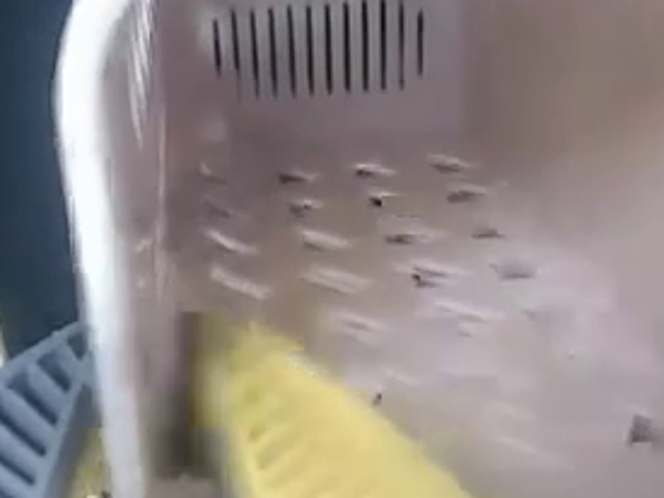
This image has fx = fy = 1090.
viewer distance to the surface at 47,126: 23.7 centimeters
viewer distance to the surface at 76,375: 11.8 centimeters
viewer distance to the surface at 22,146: 23.8 centimeters
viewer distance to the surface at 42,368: 11.8 centimeters
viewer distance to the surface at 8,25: 23.0 centimeters
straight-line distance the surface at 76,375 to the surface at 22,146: 13.2 centimeters
